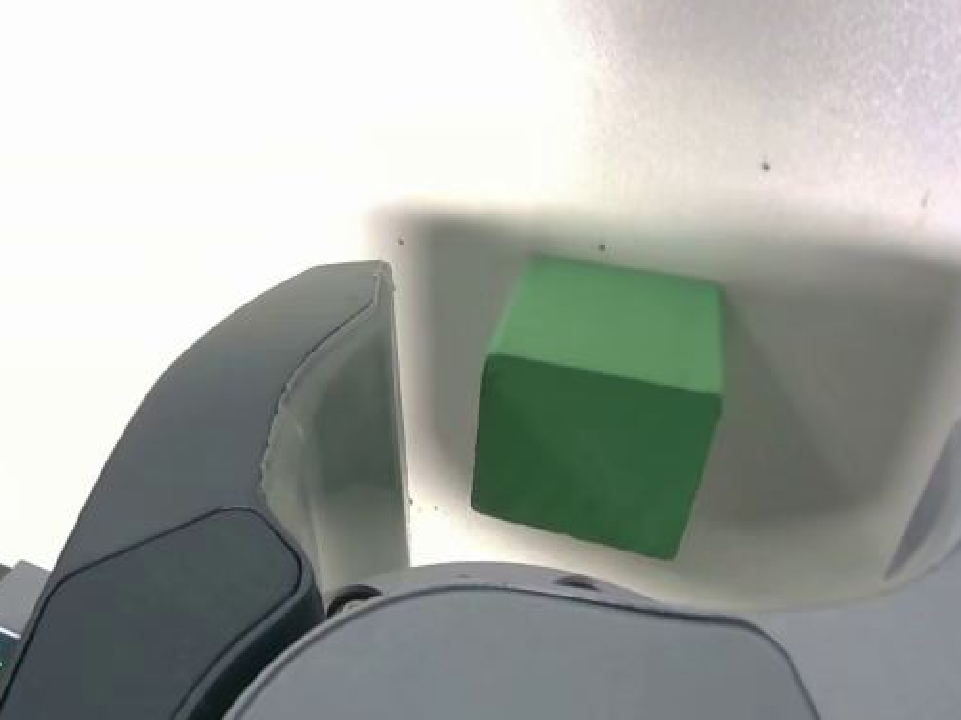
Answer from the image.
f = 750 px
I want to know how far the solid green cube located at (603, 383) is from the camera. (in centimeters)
roughly 12.3 centimeters

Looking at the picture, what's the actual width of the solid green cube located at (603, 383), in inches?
roughly 1.5 inches

